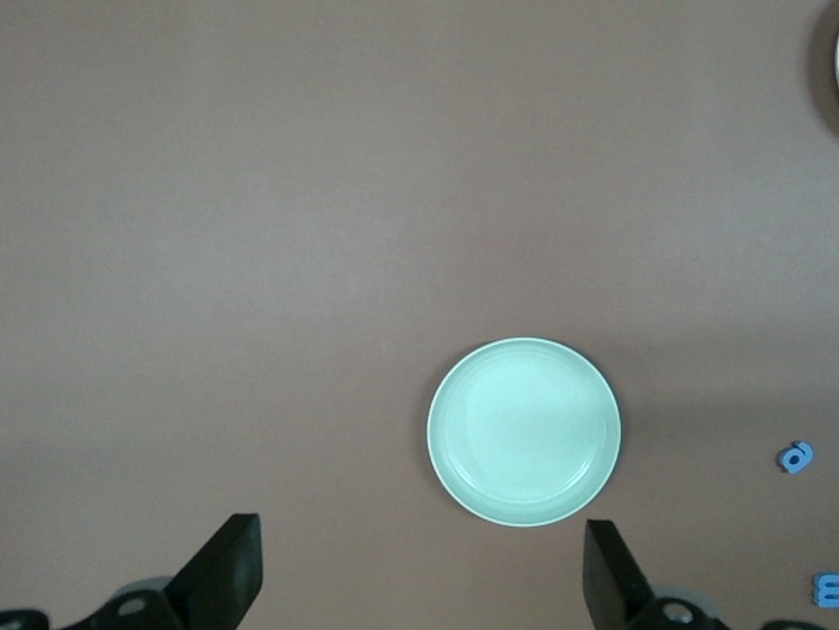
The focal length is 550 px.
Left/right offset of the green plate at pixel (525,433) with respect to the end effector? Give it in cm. Right by 8.1 cm
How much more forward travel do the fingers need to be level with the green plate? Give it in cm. Approximately 41.9 cm
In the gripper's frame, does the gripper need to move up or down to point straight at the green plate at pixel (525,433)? Down
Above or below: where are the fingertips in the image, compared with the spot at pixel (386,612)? Above
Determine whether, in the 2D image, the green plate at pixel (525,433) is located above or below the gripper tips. Above
